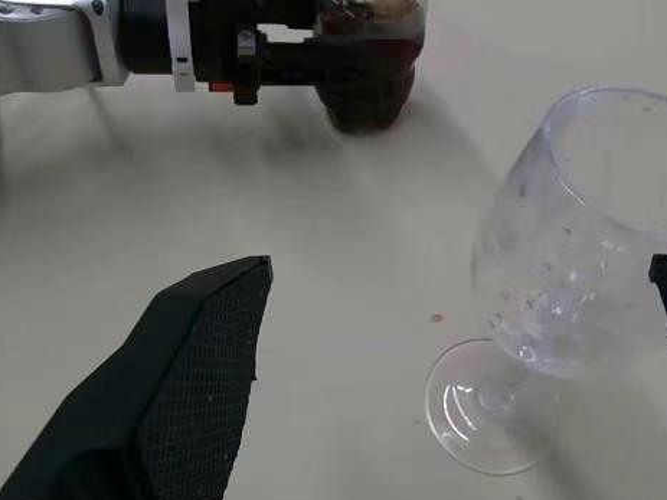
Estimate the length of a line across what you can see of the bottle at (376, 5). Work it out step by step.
True size: about 6.1 cm
Edges: (319, 2), (425, 8)
Size in the image = sqrt((425 - 319)^2 + (8 - 2)^2) = 106 px
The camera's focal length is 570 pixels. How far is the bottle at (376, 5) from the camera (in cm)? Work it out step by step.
Distance = focal length * true size / size in the image = 570 * 6.1 / 106 = 32.8 cm
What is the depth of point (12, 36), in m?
0.263
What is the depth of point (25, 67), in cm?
27.4
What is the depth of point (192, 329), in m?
0.071
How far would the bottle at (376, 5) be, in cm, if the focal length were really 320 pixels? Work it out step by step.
Distance = focal length * true size / size in the image = 320 * 6.1 / 106 = 18.4 cm
